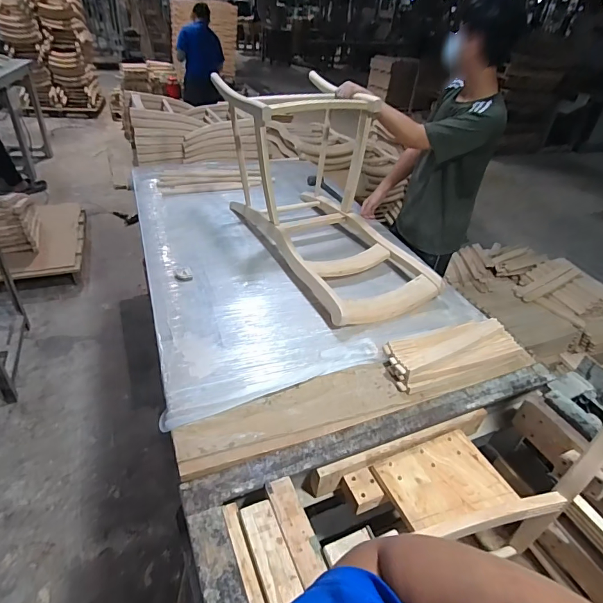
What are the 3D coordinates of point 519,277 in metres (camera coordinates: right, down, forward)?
(1.271, -0.140, 2.374)

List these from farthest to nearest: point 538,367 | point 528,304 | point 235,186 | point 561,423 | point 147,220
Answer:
point 528,304 → point 235,186 → point 147,220 → point 538,367 → point 561,423

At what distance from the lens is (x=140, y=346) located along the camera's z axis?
7.225ft

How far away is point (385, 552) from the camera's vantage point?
256 mm

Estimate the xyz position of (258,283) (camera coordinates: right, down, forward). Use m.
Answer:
(-0.145, -0.062, 1.383)

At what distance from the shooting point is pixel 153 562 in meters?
1.362

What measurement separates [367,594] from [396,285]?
126.9 centimetres

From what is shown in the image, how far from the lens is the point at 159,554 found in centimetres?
138.5

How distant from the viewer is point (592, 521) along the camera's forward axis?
2.555 feet

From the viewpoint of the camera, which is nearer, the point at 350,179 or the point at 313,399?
the point at 313,399

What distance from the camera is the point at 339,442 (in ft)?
2.760

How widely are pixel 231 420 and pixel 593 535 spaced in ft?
2.475

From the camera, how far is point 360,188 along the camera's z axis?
2.635 meters

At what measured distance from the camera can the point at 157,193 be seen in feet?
6.161

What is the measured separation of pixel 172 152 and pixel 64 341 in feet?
3.765

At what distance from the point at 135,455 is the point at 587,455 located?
5.044ft

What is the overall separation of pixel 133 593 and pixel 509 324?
6.626ft

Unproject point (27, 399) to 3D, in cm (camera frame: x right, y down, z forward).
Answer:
(-123.0, 44.2, 183.0)

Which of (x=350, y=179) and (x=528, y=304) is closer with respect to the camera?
(x=350, y=179)

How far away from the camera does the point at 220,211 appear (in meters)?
1.747

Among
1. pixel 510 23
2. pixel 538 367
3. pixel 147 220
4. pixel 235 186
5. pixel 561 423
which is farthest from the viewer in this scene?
pixel 235 186

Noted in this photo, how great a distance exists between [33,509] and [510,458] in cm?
164.6

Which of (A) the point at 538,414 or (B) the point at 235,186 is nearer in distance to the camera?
(A) the point at 538,414
